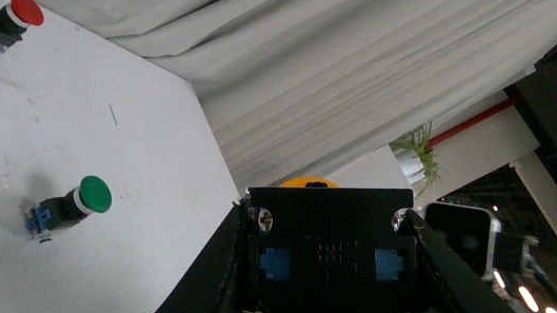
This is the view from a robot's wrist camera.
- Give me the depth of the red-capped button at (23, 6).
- about 43.2 centimeters
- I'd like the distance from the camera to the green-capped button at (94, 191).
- about 39.3 centimeters
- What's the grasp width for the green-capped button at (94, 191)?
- about 2.9 centimeters
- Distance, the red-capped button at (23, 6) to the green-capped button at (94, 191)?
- about 20.9 centimeters
